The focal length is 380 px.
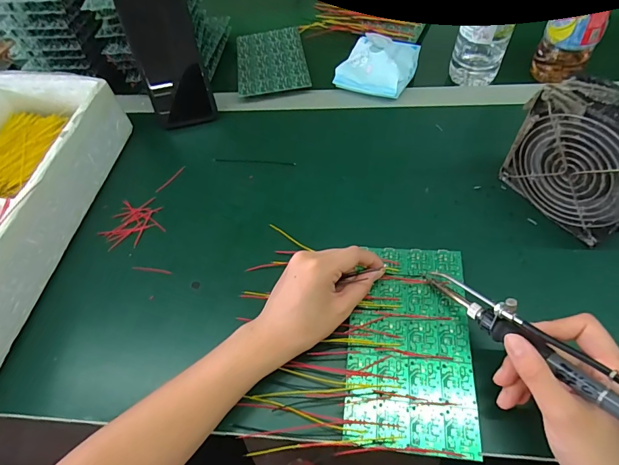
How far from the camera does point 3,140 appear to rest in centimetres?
47.9

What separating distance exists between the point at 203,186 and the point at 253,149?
81 millimetres

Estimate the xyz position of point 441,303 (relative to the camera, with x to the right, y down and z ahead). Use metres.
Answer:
(0.119, 0.064, 0.341)

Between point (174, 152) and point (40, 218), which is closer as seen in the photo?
point (40, 218)

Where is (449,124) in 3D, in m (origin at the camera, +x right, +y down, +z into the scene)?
(0.177, -0.137, 0.479)

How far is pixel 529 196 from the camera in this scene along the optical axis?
0.402m

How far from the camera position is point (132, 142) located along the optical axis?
1.697ft

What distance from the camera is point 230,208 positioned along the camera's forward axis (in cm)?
43.5

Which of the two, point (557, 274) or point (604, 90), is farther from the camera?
point (557, 274)

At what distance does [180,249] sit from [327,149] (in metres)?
0.210

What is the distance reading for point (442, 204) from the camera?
1.358ft

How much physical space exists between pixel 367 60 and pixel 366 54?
0.035ft

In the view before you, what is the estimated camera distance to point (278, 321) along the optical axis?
12.20 inches

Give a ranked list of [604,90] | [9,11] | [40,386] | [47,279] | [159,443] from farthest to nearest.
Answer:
1. [9,11]
2. [47,279]
3. [40,386]
4. [604,90]
5. [159,443]

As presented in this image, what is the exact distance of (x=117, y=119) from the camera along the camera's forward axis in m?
0.482

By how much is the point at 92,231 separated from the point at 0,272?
0.331 ft

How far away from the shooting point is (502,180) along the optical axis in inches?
16.62

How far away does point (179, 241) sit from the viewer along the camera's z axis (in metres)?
0.416

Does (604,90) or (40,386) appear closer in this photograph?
(604,90)

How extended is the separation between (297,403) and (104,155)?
0.372 m

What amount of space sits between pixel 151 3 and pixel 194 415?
0.443m

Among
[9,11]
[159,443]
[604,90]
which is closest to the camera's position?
[159,443]

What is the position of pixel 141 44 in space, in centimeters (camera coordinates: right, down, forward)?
(-20.7, -23.2, 46.7)
